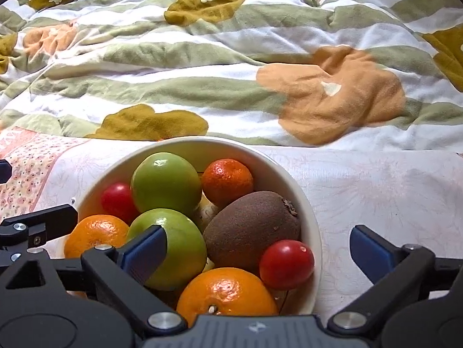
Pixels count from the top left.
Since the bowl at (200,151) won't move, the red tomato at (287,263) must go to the left in the image to meet it.
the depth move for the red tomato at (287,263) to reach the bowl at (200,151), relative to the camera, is farther
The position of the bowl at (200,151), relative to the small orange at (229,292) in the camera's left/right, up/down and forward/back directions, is 3.0 cm to the left, 7.8 cm up and 9.5 cm forward.
